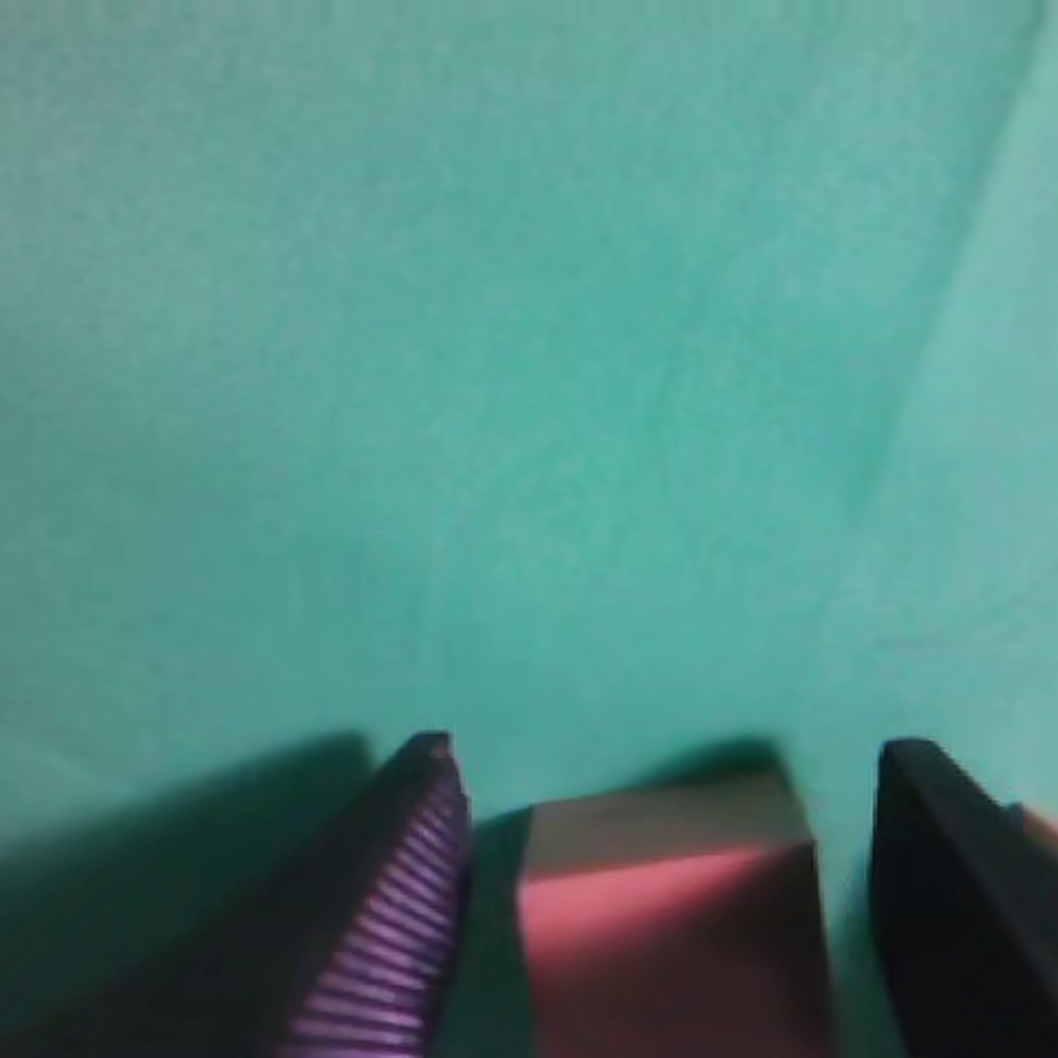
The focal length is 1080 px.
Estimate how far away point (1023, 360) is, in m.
0.140
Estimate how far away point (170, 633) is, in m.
0.135
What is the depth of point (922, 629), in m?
0.140
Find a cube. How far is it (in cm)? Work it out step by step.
Location: (671, 929)
Edges: (521, 939), (822, 911)
Span in pixels = √((822 − 521)² + (939 − 911)²) = 302 px
Physical span ≈ 3.0 cm
Depth = focal length × physical span / span in pixels = 1080 × 3.0 / 302 = 10.7 cm
